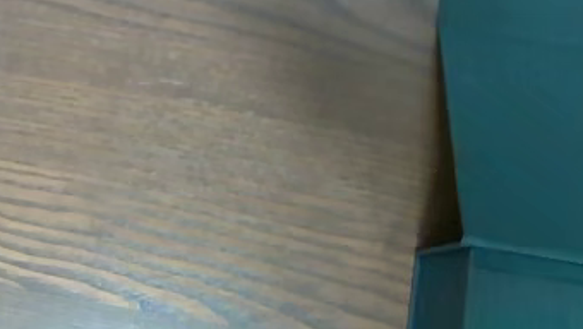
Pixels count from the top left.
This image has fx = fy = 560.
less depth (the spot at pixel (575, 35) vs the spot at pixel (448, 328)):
the spot at pixel (448, 328)
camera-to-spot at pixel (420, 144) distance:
39cm
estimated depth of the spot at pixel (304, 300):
36cm
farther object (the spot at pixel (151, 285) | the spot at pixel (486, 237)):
the spot at pixel (151, 285)
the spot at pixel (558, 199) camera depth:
33cm
